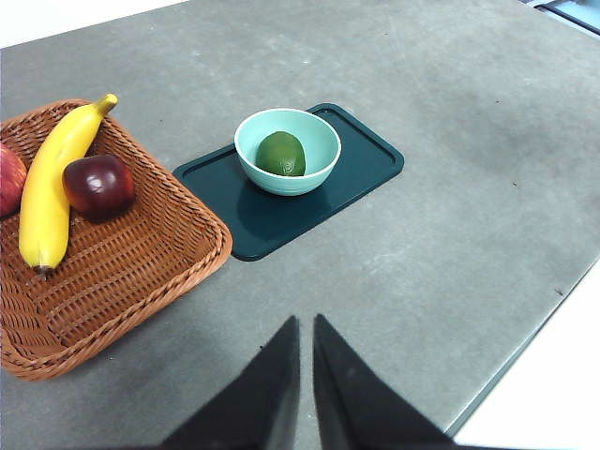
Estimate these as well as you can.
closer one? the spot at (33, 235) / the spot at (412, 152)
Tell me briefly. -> The spot at (33, 235) sits closer.
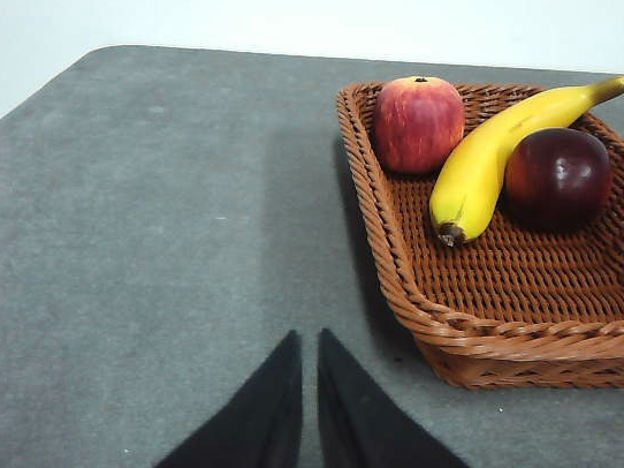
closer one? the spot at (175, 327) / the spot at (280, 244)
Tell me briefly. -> The spot at (175, 327) sits closer.
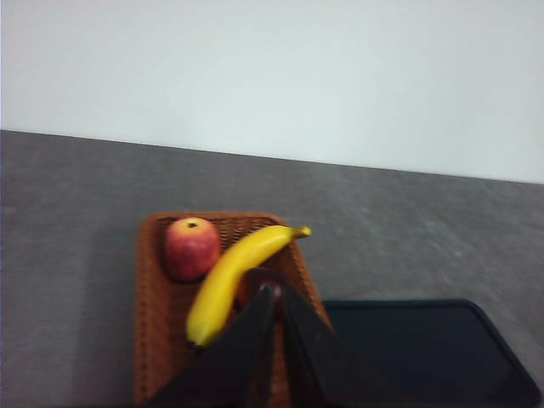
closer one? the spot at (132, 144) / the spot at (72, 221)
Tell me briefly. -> The spot at (72, 221) sits closer.
